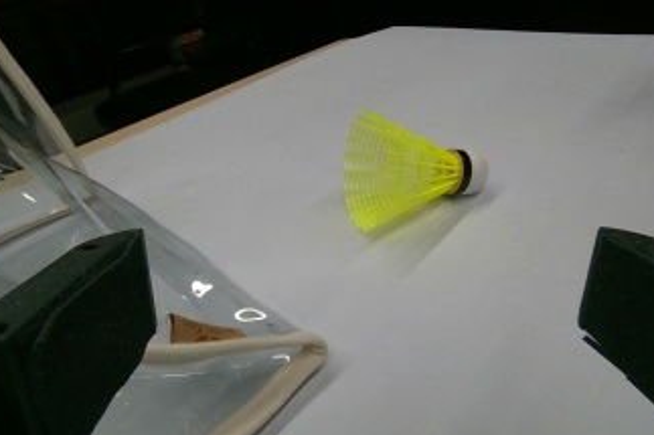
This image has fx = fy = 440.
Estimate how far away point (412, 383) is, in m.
0.168
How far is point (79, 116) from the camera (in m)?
1.469
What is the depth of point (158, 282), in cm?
23.4
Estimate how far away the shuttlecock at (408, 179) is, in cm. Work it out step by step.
Physical span ≈ 5.5 cm
Opposite edges: (389, 227), (425, 137)
Apparent span = sqrt((425 - 389)^2 + (227 - 137)^2) = 97 px
Distance = focal length * physical span / apparent span = 440 * 5.5 / 97 = 24.9 cm
